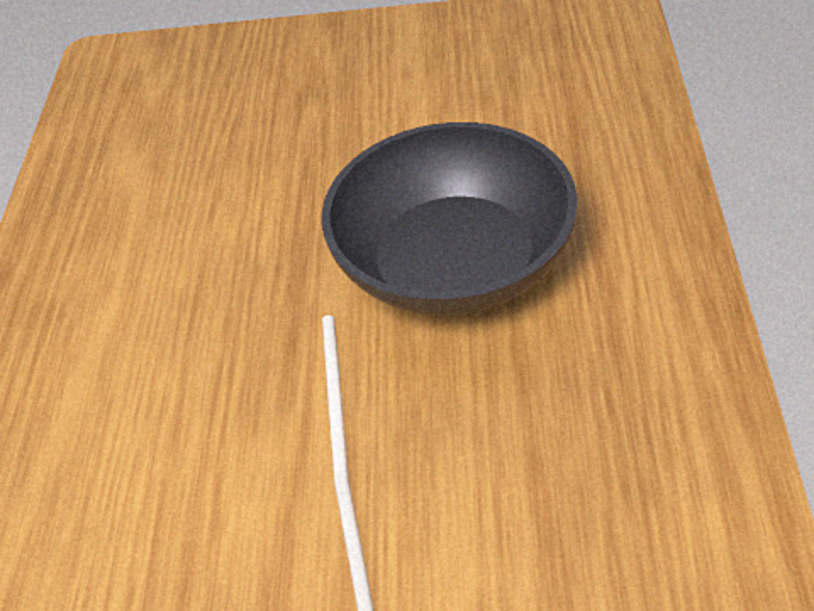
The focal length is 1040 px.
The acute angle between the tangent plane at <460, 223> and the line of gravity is 90 degrees.
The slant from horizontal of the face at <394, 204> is 45 degrees.
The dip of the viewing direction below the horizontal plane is 48 degrees.
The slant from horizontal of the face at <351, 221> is 57 degrees.
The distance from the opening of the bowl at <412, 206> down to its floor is 0.026 meters.
